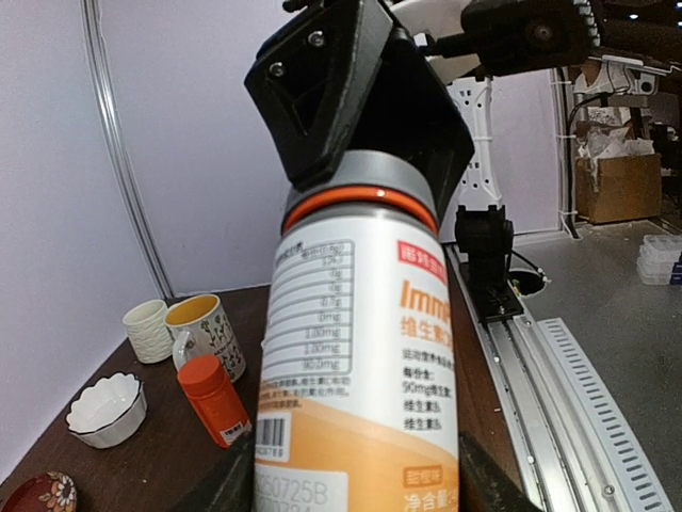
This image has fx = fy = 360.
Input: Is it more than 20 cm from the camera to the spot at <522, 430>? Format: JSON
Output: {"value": true}
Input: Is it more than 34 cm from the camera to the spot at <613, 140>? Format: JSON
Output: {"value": true}
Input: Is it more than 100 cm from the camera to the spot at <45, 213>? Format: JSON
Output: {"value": false}
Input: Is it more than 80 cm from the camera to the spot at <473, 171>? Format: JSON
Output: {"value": false}
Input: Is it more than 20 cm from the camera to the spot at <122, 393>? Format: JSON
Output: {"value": true}
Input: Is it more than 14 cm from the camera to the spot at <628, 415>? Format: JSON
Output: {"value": true}
